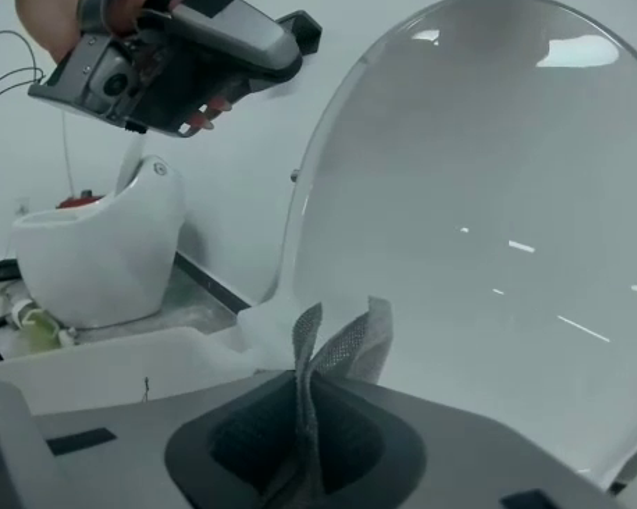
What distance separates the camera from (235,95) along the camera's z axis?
0.129 metres

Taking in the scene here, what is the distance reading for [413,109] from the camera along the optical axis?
0.538 ft

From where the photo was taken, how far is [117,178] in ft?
1.553

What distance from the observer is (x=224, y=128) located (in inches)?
30.76

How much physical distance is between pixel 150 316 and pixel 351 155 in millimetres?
999

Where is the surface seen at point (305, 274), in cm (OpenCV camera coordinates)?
(-1.3, 1.9, 20.0)

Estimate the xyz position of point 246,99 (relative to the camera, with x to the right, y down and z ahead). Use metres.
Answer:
(-0.271, -0.617, 0.703)

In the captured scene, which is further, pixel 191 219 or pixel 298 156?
pixel 191 219

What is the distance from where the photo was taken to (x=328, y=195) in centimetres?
19.7

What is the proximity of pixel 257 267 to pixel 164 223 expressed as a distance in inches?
15.38

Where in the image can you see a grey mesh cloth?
(309, 466)

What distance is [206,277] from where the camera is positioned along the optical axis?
0.970 metres

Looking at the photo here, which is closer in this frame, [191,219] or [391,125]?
[391,125]

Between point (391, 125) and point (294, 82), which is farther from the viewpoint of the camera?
point (294, 82)

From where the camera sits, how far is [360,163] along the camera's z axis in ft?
0.605

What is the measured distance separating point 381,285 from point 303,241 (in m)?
0.085

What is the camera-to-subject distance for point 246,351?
133mm

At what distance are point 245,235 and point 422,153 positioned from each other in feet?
2.427
